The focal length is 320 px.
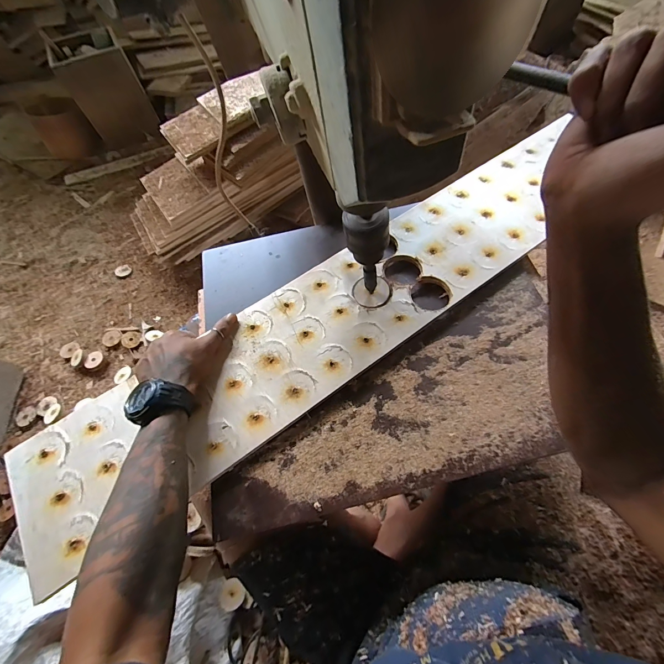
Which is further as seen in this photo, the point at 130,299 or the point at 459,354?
the point at 130,299

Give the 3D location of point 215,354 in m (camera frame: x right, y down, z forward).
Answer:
(-0.155, 0.031, 0.445)

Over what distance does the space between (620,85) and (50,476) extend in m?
0.620

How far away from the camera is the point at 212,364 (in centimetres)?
43.9

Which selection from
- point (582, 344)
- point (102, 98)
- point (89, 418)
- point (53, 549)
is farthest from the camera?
point (102, 98)

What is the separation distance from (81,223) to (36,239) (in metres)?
0.161

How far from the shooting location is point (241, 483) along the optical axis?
1.287 ft

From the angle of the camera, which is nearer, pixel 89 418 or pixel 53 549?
pixel 53 549

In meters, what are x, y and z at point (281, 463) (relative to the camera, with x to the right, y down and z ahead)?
(-0.060, 0.159, 0.397)

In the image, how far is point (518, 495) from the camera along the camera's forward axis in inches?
18.39

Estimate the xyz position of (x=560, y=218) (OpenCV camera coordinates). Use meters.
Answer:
(0.140, -0.070, 0.191)

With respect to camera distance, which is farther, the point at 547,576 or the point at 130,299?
the point at 130,299

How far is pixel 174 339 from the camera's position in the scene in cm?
43.0

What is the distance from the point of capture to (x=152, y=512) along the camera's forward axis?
29.3cm

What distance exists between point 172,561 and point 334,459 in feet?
0.594

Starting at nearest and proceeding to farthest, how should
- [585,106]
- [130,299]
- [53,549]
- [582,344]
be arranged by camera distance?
[585,106]
[582,344]
[53,549]
[130,299]

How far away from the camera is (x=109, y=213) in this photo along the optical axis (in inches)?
51.54

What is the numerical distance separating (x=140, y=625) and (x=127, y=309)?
1.018m

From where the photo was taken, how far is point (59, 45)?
4.120ft

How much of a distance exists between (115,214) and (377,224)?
53.47 inches

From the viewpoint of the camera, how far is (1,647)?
593 mm

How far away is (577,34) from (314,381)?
6.705 feet

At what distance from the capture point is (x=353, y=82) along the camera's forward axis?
13.6 cm
